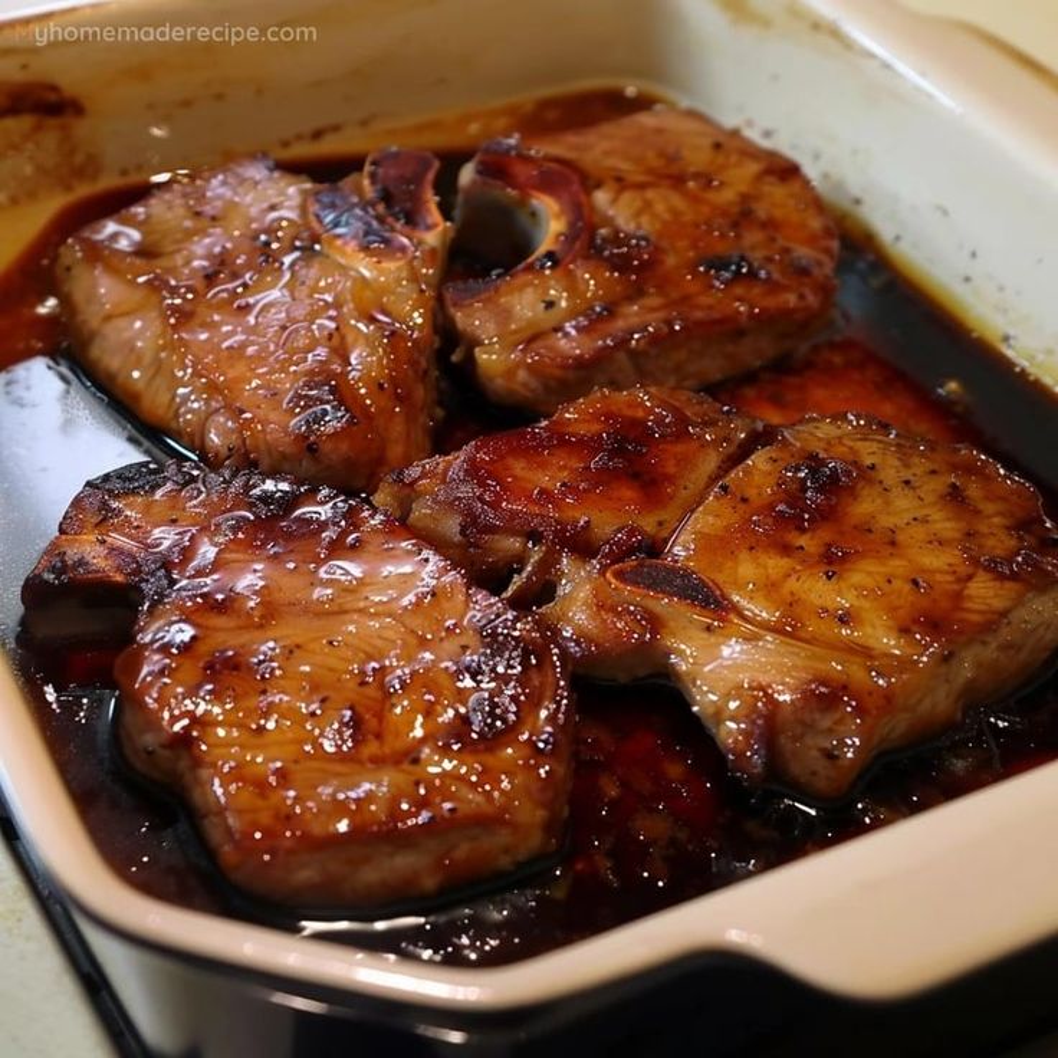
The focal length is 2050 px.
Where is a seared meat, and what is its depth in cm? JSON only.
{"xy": [316, 684], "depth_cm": 43.2}
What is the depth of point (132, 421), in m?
0.54
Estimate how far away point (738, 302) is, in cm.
55.6
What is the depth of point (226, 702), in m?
0.43
